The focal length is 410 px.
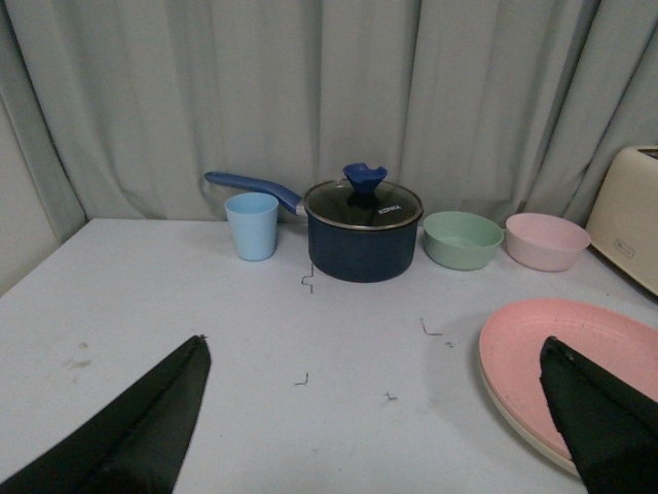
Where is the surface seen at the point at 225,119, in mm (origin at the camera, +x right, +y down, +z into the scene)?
(-149, -193, 594)

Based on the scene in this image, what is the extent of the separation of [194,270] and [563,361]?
1.849 ft

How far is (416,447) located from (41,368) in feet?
1.293

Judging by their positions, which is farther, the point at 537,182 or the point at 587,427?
the point at 537,182

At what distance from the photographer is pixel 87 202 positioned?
2.272 feet

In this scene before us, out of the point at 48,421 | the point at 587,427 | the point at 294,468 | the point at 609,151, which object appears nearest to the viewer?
the point at 587,427

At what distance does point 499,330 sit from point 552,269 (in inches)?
8.42

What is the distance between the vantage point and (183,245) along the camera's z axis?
65.8 cm

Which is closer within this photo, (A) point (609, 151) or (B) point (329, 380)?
(B) point (329, 380)

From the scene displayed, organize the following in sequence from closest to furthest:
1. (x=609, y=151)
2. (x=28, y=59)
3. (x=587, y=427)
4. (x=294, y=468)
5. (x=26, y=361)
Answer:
(x=587, y=427) < (x=294, y=468) < (x=26, y=361) < (x=28, y=59) < (x=609, y=151)

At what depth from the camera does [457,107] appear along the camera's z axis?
577mm

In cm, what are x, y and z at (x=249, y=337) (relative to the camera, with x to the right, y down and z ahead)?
(-9.3, 9.8, 48.0)

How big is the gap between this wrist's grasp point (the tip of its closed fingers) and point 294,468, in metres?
0.290

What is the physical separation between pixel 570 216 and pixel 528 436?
1.596ft

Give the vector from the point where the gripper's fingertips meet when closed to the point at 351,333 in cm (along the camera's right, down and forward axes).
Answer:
(1.8, 7.4, 38.3)

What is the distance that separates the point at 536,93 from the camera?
1.888 ft

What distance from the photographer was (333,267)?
0.573 metres

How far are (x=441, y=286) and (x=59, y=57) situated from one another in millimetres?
602

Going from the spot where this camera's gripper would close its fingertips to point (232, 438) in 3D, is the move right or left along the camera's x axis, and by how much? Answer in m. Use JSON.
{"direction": "left", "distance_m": 0.094}

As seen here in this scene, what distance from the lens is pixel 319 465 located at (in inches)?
13.51

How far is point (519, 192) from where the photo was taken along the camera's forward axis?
2.185 feet

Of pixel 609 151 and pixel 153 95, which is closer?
pixel 153 95

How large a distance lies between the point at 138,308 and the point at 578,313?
540mm

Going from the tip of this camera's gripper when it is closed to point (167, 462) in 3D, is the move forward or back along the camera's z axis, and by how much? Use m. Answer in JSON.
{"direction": "back", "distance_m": 0.020}

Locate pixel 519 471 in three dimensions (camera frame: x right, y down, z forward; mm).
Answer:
(159, 182, 338)

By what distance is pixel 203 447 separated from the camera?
14.06 inches

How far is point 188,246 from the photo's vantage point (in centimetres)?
65.5
